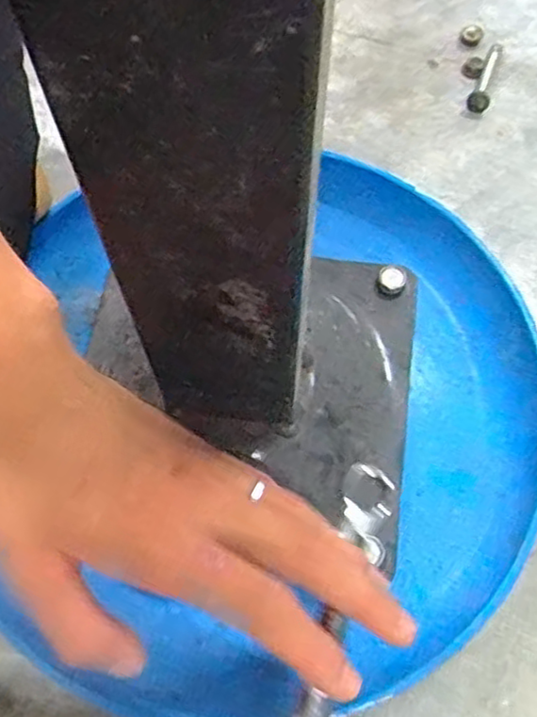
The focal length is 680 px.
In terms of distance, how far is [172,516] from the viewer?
0.213 meters

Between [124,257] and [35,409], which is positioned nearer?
[124,257]

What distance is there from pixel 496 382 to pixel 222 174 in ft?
0.775

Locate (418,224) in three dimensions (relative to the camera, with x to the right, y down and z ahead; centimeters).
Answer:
(8.4, -7.5, 38.2)

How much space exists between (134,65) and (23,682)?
27.9cm

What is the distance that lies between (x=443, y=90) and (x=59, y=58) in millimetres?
379

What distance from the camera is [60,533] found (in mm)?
209

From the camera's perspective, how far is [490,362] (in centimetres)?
35.7

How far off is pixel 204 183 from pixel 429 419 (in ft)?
0.729

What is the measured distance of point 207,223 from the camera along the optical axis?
178 millimetres

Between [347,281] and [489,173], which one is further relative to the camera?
[489,173]

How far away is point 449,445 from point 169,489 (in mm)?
174

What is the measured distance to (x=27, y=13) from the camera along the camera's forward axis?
0.126m

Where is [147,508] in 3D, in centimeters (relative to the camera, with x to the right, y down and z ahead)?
(-3.7, 4.6, 21.1)

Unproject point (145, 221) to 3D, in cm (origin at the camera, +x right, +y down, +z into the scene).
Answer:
(-3.3, -3.7, 18.1)

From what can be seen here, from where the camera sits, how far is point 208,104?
14.1 centimetres

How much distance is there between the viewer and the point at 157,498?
0.214 m

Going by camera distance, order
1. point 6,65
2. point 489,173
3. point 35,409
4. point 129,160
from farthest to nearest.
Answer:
point 489,173
point 6,65
point 35,409
point 129,160

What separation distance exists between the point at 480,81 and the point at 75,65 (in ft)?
1.285

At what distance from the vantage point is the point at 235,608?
211mm

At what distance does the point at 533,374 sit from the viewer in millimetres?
344

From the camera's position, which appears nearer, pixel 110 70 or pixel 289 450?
pixel 110 70

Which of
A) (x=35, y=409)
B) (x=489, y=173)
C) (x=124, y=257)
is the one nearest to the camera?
(x=124, y=257)
